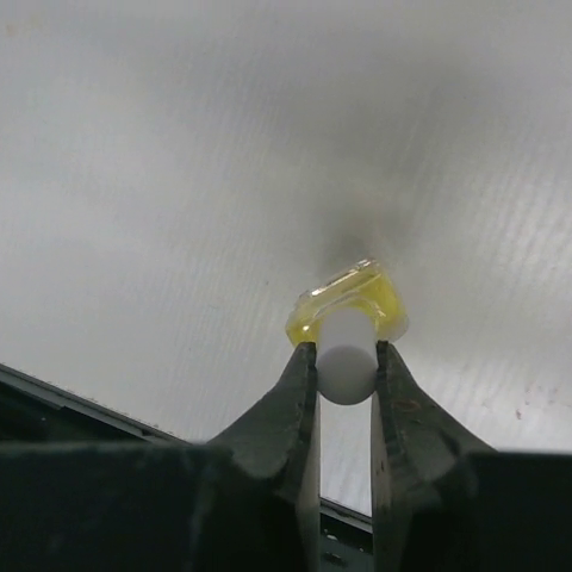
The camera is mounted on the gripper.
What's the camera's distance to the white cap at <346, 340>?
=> It's about 4.9in away.
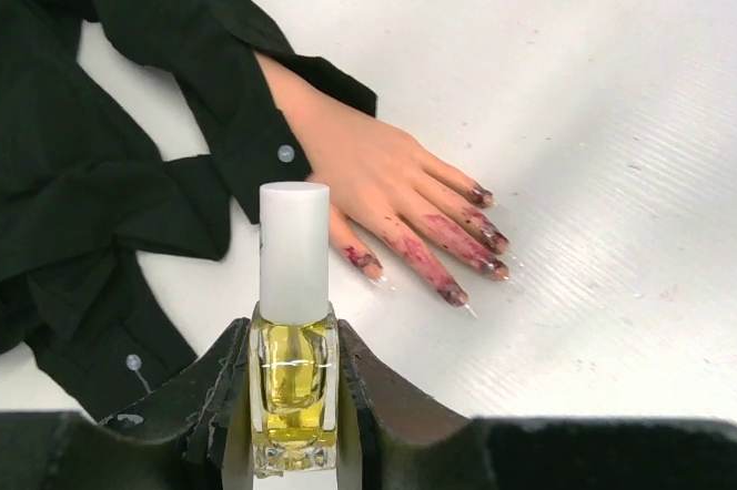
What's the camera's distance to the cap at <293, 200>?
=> It's about 4.0in away.
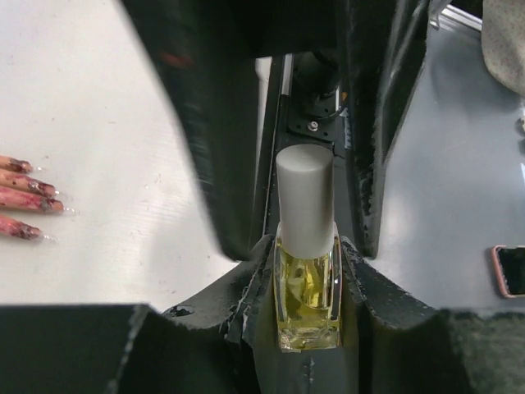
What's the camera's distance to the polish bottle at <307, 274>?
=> It's about 4.4in away.
